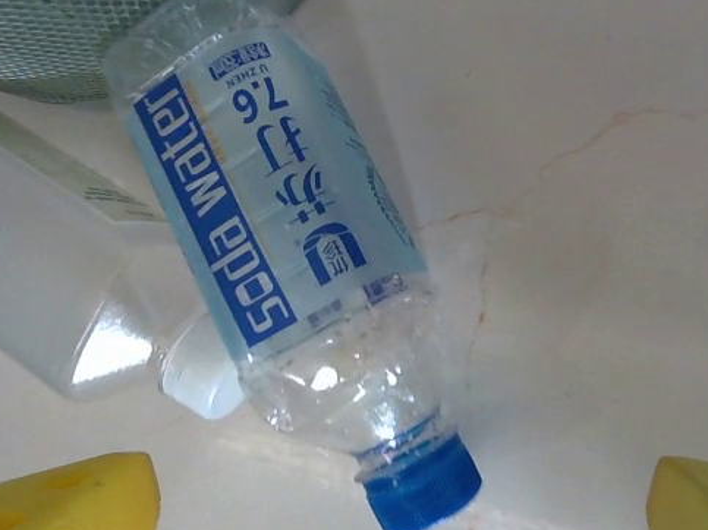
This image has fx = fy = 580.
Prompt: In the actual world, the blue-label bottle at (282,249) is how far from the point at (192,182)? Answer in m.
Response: 0.031

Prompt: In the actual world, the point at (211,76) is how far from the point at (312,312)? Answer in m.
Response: 0.068

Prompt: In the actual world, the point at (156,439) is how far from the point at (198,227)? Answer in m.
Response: 0.112

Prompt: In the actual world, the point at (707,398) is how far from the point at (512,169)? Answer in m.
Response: 0.091

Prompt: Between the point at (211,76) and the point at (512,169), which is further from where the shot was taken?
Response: point at (512,169)

